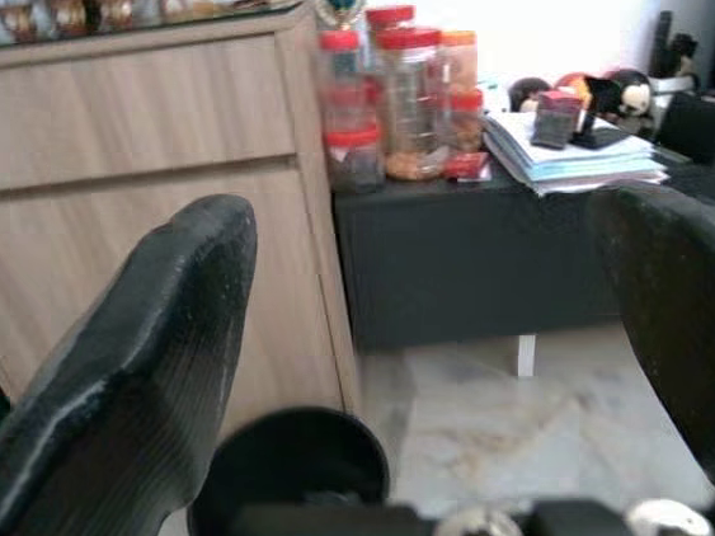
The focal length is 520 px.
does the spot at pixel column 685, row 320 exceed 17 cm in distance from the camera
No
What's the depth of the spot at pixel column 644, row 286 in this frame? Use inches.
3.2 in
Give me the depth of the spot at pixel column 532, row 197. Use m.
0.871 m
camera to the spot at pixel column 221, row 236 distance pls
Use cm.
7.7 cm
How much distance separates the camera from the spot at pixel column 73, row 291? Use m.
0.786 m
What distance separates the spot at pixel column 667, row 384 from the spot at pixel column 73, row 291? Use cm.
85.1 cm
